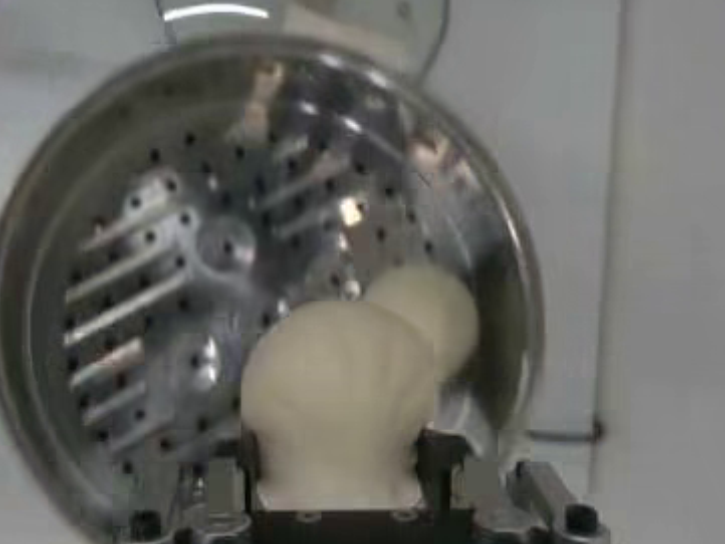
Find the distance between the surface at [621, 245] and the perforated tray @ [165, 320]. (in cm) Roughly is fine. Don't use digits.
forty-three centimetres
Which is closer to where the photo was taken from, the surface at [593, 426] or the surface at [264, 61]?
the surface at [264, 61]
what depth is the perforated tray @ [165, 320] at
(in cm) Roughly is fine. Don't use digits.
thirty-nine centimetres
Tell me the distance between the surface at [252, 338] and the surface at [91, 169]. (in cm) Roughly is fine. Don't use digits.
fourteen centimetres
